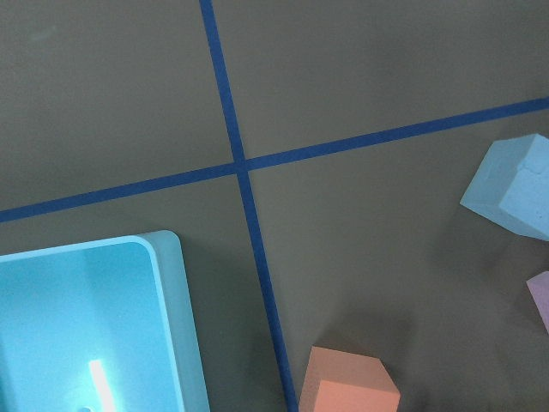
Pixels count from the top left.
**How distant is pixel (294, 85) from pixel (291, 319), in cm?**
20.3 cm

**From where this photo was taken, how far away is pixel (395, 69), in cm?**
33.8 cm

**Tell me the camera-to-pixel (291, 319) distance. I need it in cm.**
35.1 cm

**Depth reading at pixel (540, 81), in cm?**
34.1 cm

